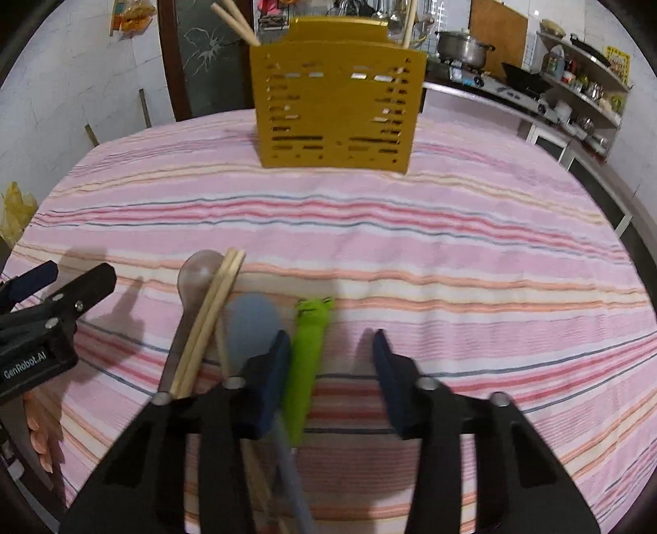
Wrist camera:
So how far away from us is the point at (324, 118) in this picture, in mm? Approx. 201 millimeters
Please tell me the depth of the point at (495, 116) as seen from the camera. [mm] Approx. 809 millimeters
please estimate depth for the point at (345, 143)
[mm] Approx. 220 millimeters
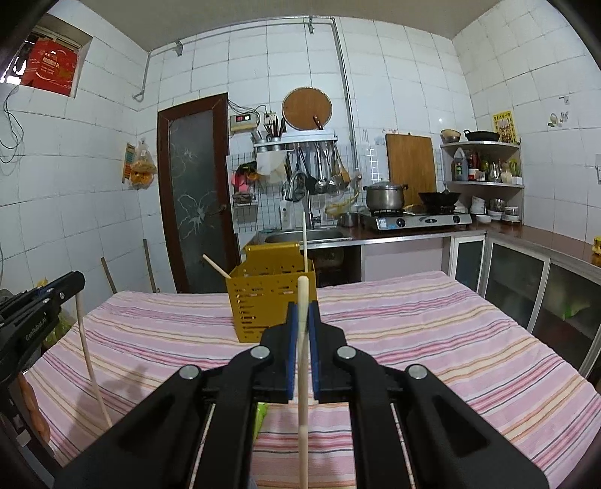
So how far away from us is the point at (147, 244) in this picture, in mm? Approx. 1716 millimeters
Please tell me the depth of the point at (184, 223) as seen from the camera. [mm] Approx. 1710 millimeters
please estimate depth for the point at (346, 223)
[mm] Approx. 1590 millimeters
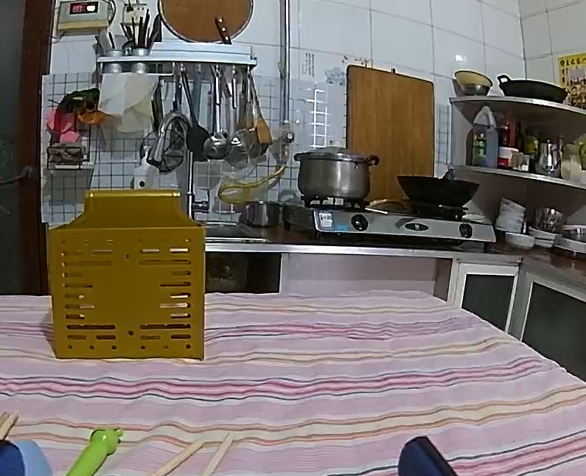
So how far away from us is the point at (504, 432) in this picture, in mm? Approx. 306 millimeters
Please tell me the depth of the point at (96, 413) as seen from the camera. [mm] Approx. 297 millimeters
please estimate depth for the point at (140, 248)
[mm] Approx. 406 millimeters
